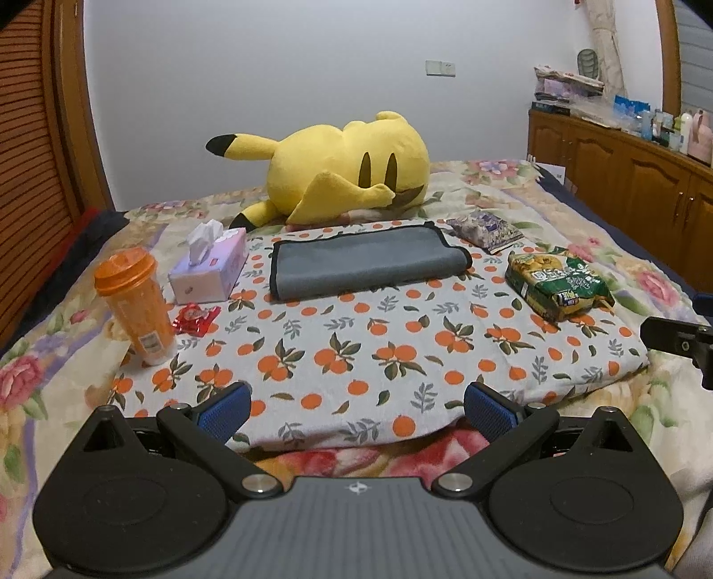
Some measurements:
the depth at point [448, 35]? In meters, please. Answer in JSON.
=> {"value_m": 1.305}
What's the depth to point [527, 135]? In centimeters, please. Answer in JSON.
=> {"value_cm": 168.6}
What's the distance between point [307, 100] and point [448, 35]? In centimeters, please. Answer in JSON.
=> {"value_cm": 88.0}
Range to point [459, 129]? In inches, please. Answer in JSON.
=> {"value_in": 65.1}
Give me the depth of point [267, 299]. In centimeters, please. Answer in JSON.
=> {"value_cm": 47.0}
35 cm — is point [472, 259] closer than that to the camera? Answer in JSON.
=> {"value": false}
